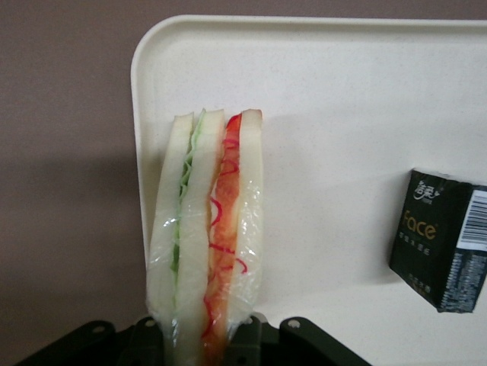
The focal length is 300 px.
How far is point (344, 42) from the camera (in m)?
0.183
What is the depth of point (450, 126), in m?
0.197
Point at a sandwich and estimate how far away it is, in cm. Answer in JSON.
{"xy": [205, 228], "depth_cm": 11.6}
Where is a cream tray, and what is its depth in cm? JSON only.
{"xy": [342, 115], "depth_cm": 19.1}
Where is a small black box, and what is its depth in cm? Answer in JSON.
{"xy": [445, 236], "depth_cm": 16.3}
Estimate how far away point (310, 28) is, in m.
0.179
